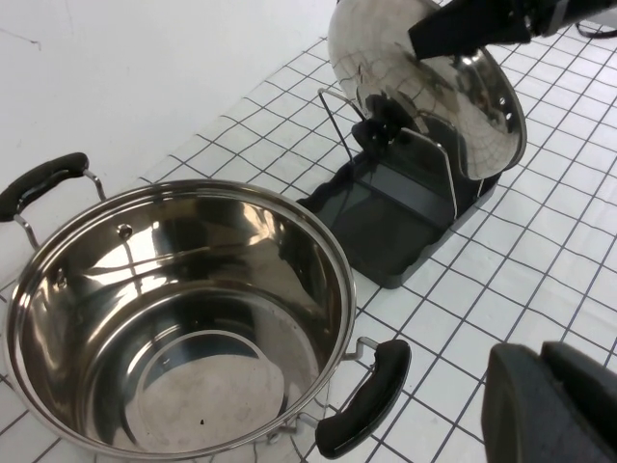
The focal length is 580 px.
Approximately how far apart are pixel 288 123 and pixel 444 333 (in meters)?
0.366

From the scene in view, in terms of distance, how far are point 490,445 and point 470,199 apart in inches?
22.04

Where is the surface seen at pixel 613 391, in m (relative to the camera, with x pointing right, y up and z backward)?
(0.047, -0.023, -0.089)

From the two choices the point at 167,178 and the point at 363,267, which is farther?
the point at 167,178

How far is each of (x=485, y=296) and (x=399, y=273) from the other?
0.286 feet

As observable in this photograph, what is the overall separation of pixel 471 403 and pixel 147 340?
28.9 centimetres

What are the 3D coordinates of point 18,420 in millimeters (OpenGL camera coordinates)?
(-236, -149, -485)

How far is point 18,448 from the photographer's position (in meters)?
0.469

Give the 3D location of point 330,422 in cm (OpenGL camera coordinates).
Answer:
(1.4, -10.2, -32.6)

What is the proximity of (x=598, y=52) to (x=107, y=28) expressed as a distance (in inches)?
29.29

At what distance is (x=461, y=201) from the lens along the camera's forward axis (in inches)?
25.16

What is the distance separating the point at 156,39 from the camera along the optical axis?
609mm

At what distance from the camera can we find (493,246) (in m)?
0.627

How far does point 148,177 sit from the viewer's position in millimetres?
697

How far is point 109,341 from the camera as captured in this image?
50.7 centimetres

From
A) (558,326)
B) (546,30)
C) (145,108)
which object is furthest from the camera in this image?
(145,108)

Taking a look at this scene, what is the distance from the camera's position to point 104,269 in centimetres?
49.2

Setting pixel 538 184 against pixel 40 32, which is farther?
pixel 538 184

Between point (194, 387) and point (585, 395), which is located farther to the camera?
point (194, 387)

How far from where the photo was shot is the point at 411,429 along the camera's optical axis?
0.483 meters

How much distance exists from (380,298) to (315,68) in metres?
0.434

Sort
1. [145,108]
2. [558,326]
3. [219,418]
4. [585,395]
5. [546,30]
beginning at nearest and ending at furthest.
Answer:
1. [585,395]
2. [546,30]
3. [219,418]
4. [558,326]
5. [145,108]

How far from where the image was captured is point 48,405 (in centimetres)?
37.8
